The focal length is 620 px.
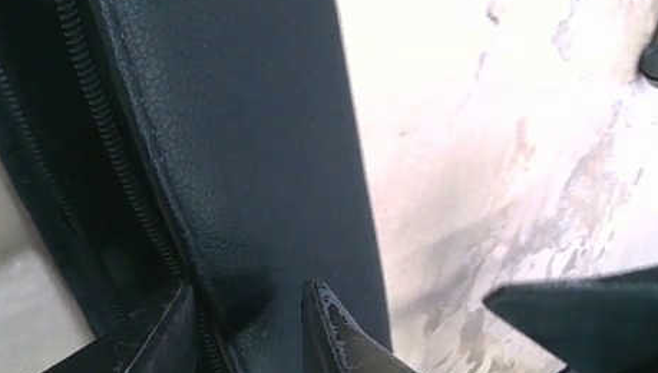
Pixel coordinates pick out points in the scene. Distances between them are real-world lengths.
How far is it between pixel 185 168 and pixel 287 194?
3.2 centimetres

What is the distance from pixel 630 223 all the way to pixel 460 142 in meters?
0.290

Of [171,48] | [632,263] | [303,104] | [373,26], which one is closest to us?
[171,48]

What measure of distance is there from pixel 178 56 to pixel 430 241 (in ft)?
0.640

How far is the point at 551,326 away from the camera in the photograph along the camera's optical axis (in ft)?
0.862

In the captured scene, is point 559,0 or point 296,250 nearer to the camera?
point 296,250

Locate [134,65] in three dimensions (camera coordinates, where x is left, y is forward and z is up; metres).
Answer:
(0.039, 0.120, 0.024)

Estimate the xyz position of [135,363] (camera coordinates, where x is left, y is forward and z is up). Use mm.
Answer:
(29, 88, -26)

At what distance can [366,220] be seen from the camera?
18.2cm

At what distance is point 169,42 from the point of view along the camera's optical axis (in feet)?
0.406

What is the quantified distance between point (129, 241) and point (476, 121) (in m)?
0.194

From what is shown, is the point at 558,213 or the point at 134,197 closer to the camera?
the point at 134,197

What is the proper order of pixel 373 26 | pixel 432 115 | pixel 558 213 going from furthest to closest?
pixel 558 213
pixel 432 115
pixel 373 26

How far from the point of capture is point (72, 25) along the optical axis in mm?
121

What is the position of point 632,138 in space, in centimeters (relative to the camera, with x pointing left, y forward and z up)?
(-22.2, 46.9, 3.5)

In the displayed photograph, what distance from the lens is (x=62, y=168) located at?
0.144m

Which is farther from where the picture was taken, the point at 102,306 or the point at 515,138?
the point at 515,138

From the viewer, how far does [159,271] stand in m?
0.157

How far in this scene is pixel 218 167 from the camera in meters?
0.138

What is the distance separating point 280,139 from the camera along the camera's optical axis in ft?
0.493

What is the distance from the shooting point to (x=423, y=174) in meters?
0.278

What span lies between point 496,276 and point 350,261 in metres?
0.202

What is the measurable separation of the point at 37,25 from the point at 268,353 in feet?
0.318
